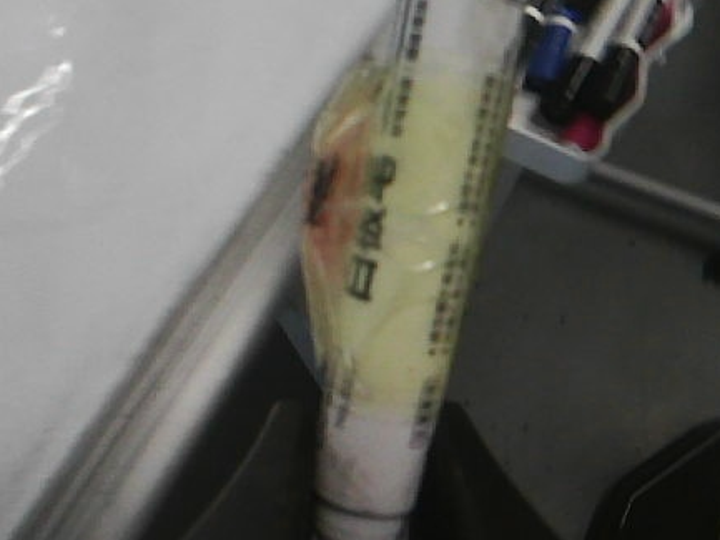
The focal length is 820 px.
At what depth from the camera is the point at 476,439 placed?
4.03 inches

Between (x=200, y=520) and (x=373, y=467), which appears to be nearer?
(x=200, y=520)

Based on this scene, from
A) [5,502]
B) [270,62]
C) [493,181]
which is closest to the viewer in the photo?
[493,181]

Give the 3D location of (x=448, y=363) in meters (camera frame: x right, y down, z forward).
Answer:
(0.012, 0.012, 0.108)

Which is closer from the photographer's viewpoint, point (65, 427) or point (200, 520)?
point (200, 520)

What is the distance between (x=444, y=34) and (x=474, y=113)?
0.40 inches

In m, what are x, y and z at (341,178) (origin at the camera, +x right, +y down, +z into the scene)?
(-0.002, -0.012, 0.104)

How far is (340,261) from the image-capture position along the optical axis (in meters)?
0.104

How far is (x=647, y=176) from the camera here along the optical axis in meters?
1.105

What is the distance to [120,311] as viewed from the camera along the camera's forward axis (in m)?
0.160

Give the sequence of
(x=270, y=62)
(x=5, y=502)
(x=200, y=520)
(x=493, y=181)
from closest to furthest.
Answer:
(x=200, y=520)
(x=493, y=181)
(x=5, y=502)
(x=270, y=62)

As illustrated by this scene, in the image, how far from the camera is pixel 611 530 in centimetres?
92.5

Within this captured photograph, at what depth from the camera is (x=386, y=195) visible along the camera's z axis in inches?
3.87

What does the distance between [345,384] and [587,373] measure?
3.225 feet

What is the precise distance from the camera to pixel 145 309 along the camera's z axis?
0.163m

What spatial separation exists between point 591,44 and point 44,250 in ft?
0.946

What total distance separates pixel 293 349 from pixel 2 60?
8.3cm

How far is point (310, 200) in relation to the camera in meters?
0.110

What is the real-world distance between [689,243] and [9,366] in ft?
3.487

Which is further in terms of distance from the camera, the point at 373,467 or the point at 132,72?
the point at 132,72

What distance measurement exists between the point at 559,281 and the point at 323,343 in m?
1.007

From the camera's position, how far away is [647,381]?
3.383 feet

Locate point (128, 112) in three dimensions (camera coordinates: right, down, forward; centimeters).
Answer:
(-4.5, -3.1, 15.8)
